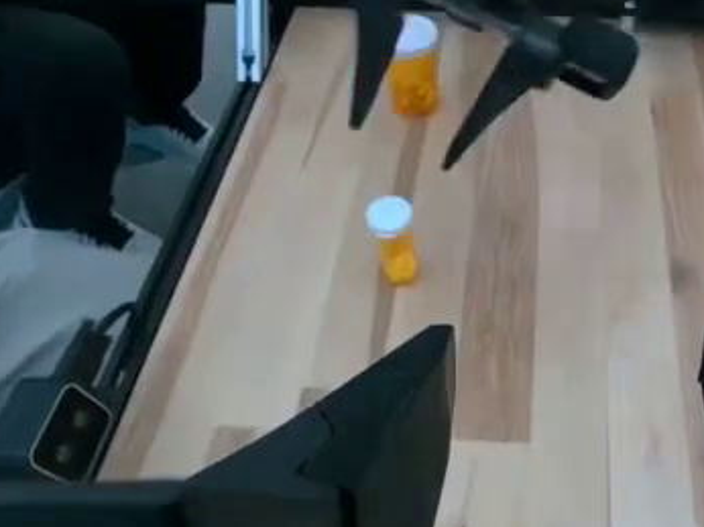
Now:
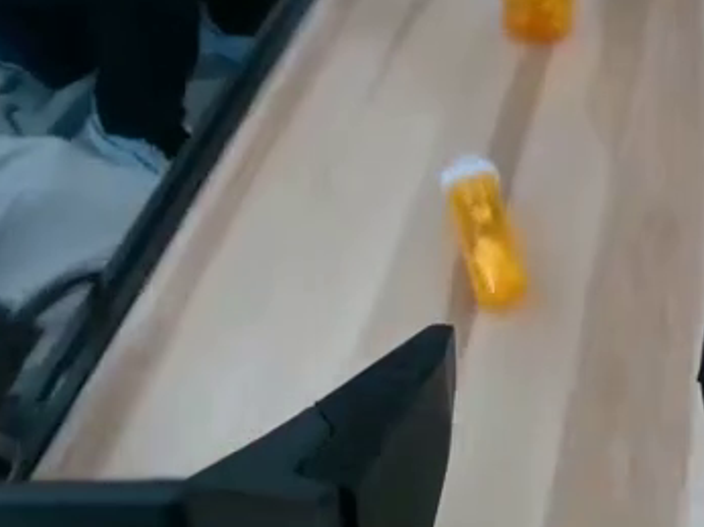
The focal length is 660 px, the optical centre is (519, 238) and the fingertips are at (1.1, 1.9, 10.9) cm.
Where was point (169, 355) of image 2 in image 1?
[192, 354]
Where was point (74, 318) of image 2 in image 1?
[123, 334]
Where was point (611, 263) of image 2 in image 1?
[479, 250]
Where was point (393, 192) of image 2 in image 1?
[332, 224]
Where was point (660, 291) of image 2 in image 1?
[510, 263]
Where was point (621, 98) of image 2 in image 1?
[478, 147]
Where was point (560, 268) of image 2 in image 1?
[446, 255]
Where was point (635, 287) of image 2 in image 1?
[495, 263]
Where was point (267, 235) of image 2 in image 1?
[248, 262]
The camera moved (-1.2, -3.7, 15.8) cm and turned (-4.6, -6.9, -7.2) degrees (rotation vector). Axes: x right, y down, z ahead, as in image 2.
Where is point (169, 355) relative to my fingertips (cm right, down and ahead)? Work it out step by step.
Same point in image 1: (192, 354)
Lens distortion: small
Corrected for the turn = (192, 354) rotated by (4.6, 6.9, 7.2) degrees = (280, 261)
Shift in x = 280 − 169 = 111 px
Pixels from centre = 280 − 519 = -239 px
Depth = (focal length × move right − pixels from centre × move ahead) / shift = (660 × (-1.2) − (-239) × 15.8) / 111 = (-792 − (-3776.2)) / 111 = 2984.2 / 111 = 26.9 cm
Right of the camera = (x − centre x) × depth / focal length = (169 − 519) × 26.9 / 660 = -14.3 cm
Down from the camera = (y − centre y) × depth / focal length = (355 − 238) × 26.9 / 660 = 4.8 cm
Offset = (right, down, depth) − fingertips = (-14.3, 4.8, 26.9) − (1.1, 1.9, 10.9) = (-15.4, 2.9, 16.0) cm
Between the fingers? no
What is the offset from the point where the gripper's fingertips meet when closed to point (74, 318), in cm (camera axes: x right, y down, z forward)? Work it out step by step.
Same point in image 1: (123, 334)
Lens distortion: small
Corrected for the turn = (123, 334) rotated by (4.6, 6.9, 7.2) degrees = (221, 234)
Shift in x = 221 − 74 = 147 px
Pixels from centre = 221 − 519 = -298 px
Depth = (focal length × move right − pixels from centre × move ahead) / shift = (660 × (-1.2) − (-298) × 15.8) / 147 = (-792 − (-4708.4)) / 147 = 3916.4 / 147 = 26.6 cm
Right of the camera ≈ -18.2 cm
Down from the camera ≈ 3.3 cm
Offset = (right, down, depth) − fingertips = (-18.2, 3.3, 26.6) − (1.1, 1.9, 10.9) = (-19.3, 1.4, 15.7) cm
Between the fingers? no
